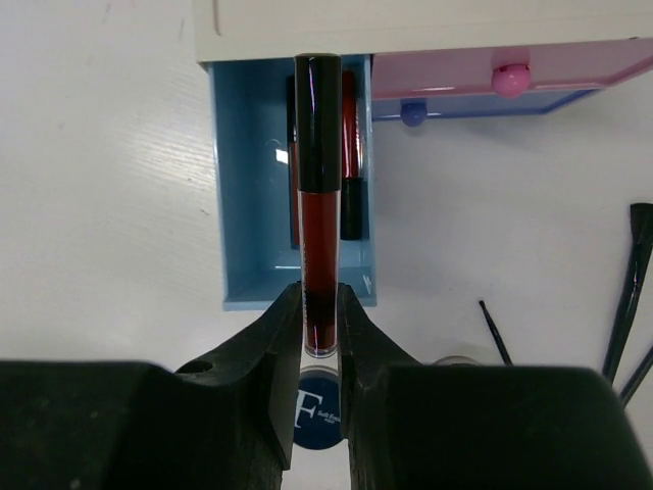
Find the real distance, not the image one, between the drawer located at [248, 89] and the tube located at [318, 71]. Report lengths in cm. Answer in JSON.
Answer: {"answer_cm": 13}
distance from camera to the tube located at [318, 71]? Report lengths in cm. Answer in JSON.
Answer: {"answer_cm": 11}
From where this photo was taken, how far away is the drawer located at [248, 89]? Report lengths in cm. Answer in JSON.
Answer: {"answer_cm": 22}
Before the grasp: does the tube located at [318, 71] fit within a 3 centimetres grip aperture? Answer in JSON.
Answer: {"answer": true}
